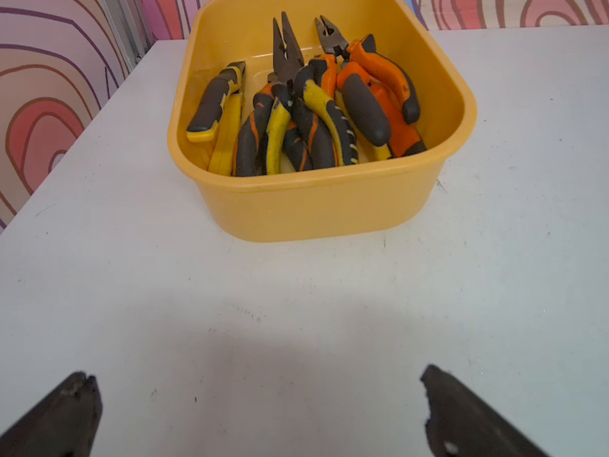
How far off are the gripper fingertips from the storage box at (322, 209)? Tell me briefly.
approx 106 mm

